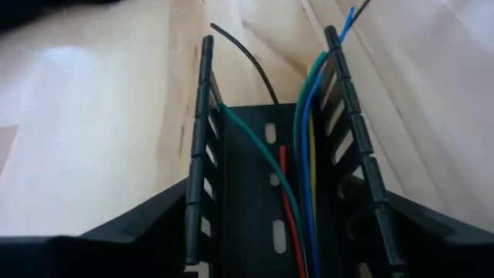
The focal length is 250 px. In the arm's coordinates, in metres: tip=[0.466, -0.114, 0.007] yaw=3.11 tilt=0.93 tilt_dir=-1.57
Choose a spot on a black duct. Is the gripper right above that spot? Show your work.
Black duct: pixel (275, 192)
Where the gripper would land: (272, 184)
Gap right in the image ≈ 0.000 m
Gap up in the image ≈ -0.004 m
Image right, in the arm's axes = (cos(yaw), sin(yaw)) = (cos(3.11), sin(3.11)) = (-1.000, 0.032)
Image up, in the arm's axes = (-sin(yaw), cos(yaw)) = (-0.032, -1.000)
Move = gap right × image right + gap up × image up = 0.000 × (-1.000, 0.032) + (-0.004) × (-0.032, -1.000) = (0.000, 0.004) m
Goal = tip + move = (0.466, -0.114) + (0.000, 0.004) = (0.466, -0.110) m
Distance to move = √(0.000² + 0.004²) = 0.004 m
Lined up (within 0.02 m)? 0.004 < 0.02, so yes
